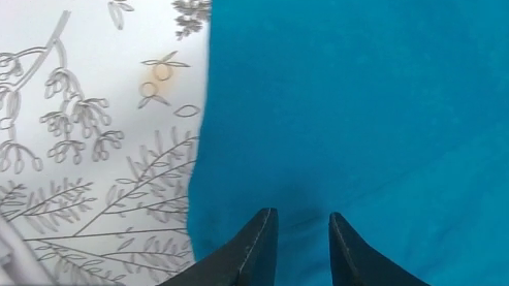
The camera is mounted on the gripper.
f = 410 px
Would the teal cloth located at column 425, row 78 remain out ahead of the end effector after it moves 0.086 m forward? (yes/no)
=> no
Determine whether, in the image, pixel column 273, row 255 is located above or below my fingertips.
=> below
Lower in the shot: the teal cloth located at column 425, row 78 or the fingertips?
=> the fingertips
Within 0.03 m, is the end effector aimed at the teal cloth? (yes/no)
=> no
